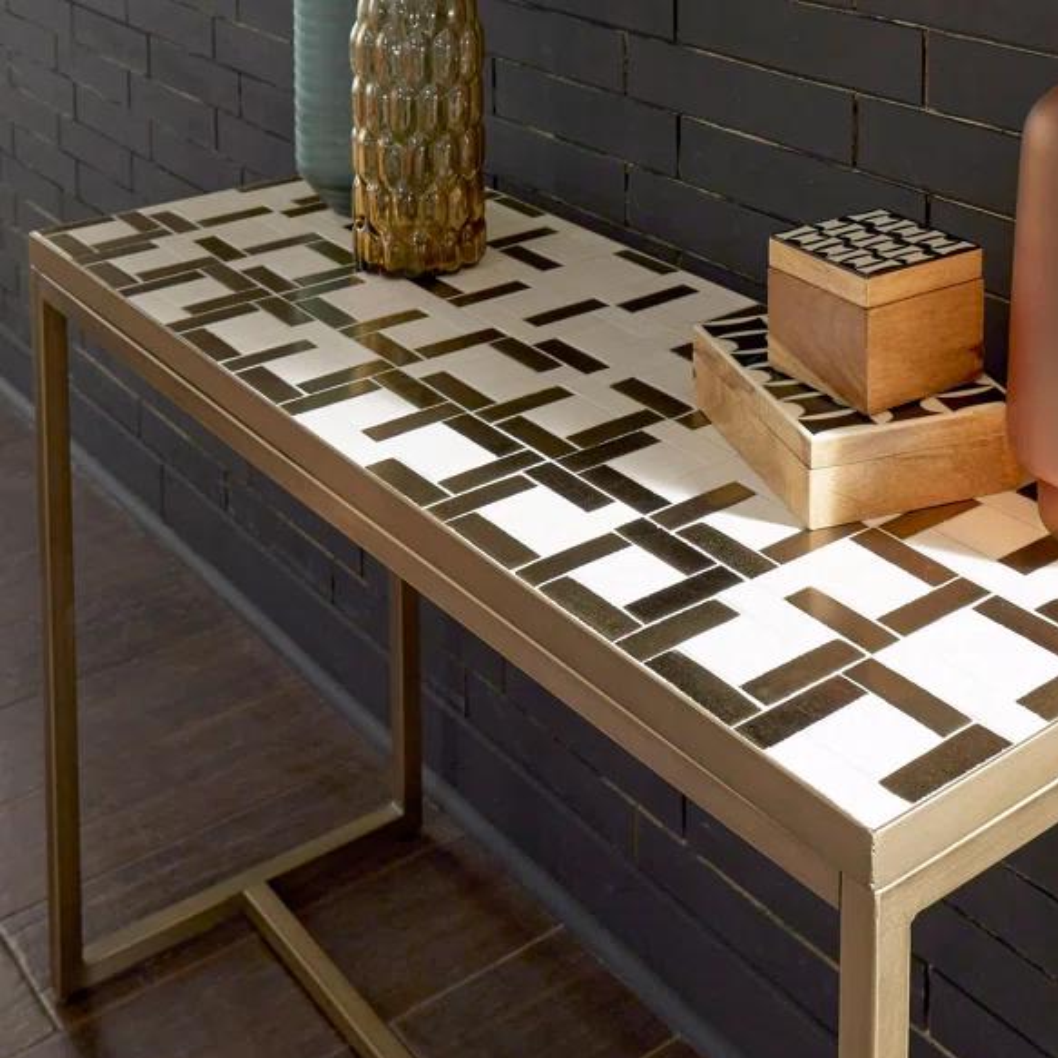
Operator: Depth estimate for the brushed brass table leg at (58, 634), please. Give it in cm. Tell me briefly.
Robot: The camera is 239 cm from the brushed brass table leg at (58, 634).
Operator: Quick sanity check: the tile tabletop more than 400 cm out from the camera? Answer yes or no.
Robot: No
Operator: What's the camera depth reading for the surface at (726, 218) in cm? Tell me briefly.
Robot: About 216 cm from the camera.
